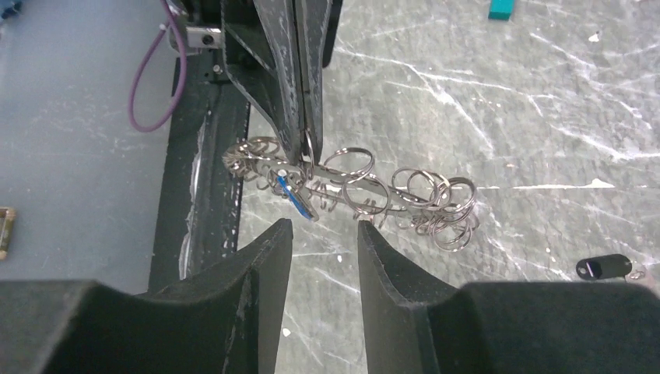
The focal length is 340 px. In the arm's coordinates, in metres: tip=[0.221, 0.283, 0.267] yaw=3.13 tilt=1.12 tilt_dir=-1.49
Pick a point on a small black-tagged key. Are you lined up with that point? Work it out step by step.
Small black-tagged key: at (608, 266)
Spot straight below the gripper: (376, 253)
Error right in the picture ~ 0.236 m
Error up in the picture ~ -0.016 m
Picture right, in the arm's axes = (cos(yaw), sin(yaw)) = (cos(3.13), sin(3.13)) = (-1.000, 0.012)
Picture up, in the arm's axes = (-sin(yaw), cos(yaw)) = (-0.012, -1.000)
Move = error right * picture right + error up * picture up = 0.236 * (-1.000, 0.012) + (-0.016) * (-0.012, -1.000) = (-0.236, 0.019) m
New position = tip + move = (0.221, 0.283) + (-0.236, 0.019) = (-0.015, 0.302) m
Length of the move = sqrt((-0.236)**2 + 0.019**2) = 0.237 m
Lined up (within 0.02 m)? 0.237 >= 0.02, so no
